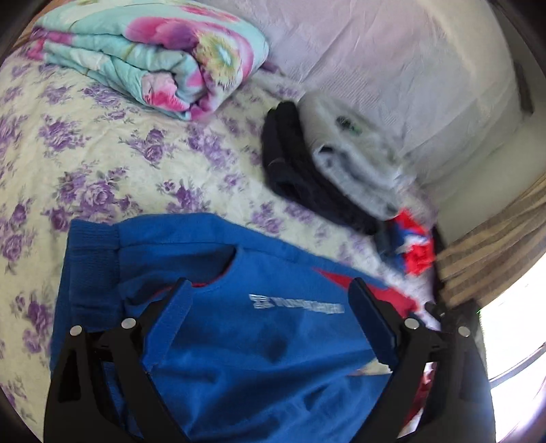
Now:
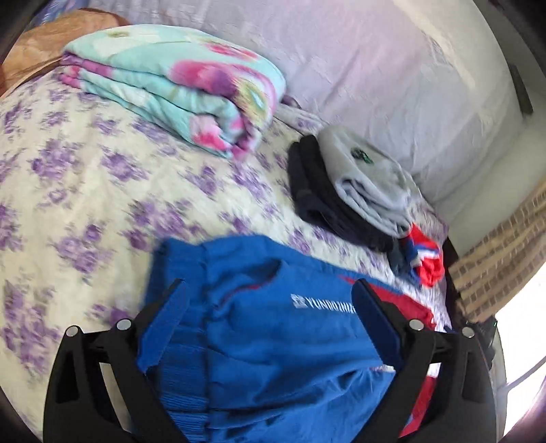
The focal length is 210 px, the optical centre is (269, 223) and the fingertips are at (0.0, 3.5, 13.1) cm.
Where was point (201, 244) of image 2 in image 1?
[116, 225]
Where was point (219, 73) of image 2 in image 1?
[181, 27]
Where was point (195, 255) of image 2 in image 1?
[107, 239]
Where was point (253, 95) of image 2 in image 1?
[219, 49]
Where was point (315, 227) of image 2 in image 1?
[289, 202]
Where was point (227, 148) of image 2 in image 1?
[184, 108]
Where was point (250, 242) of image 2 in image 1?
[190, 220]
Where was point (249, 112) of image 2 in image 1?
[210, 66]
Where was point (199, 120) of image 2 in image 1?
[154, 78]
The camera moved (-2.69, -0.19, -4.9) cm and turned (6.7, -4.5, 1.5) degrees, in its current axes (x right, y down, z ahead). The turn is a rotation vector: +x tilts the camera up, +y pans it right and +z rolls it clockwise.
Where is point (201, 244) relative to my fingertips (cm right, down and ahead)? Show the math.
Match in image 1: (116, 225)
Lens distortion: too large to triangulate
Depth: about 16.1 cm
Right of the camera: about -5.5 cm
Down from the camera: about 1.7 cm
Offset = (right, down, depth) - fingertips = (-5.5, 1.7, 16.1) - (0.0, 3.5, 13.1) = (-5.5, -1.8, 3.0) cm
Between the fingers? no
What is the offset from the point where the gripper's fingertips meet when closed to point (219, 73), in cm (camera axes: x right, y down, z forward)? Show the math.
Match in image 1: (181, 27)
Lens distortion: too large to triangulate
Depth: about 22.1 cm
Right of the camera: about -6.6 cm
Down from the camera: about -20.0 cm
Offset = (right, down, depth) - fingertips = (-6.6, -20.0, 22.1) - (0.0, 3.5, 13.1) = (-6.6, -23.5, 9.0) cm
Between the fingers? no
